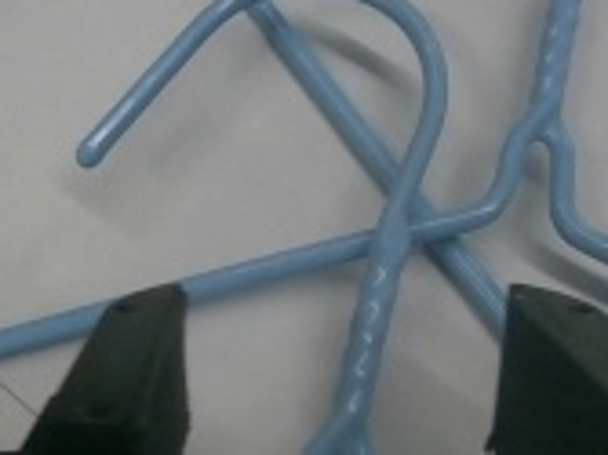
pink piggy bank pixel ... not in view
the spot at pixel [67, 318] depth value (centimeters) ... 14.0
